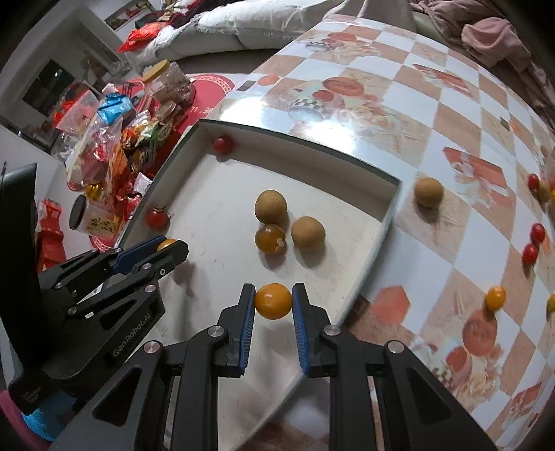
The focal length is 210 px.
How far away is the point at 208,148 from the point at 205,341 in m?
0.22

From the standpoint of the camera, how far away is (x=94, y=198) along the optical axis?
0.52 meters

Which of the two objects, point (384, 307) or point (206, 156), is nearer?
point (384, 307)

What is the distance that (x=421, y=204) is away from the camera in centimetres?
14.5

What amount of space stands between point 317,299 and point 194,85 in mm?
859

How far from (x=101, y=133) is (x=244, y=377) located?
29.46 inches

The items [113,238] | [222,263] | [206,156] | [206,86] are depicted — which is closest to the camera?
[222,263]

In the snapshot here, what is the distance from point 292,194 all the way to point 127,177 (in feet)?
1.68

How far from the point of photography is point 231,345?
0.07m

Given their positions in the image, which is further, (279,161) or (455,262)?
(279,161)

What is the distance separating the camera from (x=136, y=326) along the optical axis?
8.4cm

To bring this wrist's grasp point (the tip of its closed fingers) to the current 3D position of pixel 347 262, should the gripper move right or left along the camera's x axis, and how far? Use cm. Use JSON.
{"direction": "right", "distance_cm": 5.6}

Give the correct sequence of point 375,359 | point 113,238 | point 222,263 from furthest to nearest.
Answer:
point 113,238, point 222,263, point 375,359

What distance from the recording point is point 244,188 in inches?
7.71

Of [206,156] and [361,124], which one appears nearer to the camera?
[361,124]

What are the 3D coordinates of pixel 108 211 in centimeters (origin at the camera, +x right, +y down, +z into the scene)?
(-46.8, -7.2, 47.6)

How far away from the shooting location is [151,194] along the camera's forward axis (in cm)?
19.5

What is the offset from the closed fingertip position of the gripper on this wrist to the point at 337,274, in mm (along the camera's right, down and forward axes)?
(48, -8, 25)

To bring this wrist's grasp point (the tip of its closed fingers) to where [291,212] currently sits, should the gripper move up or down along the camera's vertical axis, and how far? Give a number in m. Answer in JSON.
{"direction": "up", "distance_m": 0.057}

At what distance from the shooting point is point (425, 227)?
0.14m

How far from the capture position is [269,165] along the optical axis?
0.642 ft

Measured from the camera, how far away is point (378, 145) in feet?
0.57

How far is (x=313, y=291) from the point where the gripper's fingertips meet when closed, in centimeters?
4.0

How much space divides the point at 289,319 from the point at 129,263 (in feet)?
0.44

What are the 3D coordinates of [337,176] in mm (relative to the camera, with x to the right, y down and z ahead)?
(54, -50, 168)

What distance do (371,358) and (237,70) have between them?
5.277 ft

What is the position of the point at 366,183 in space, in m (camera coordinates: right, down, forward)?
(0.074, -0.042, 0.152)
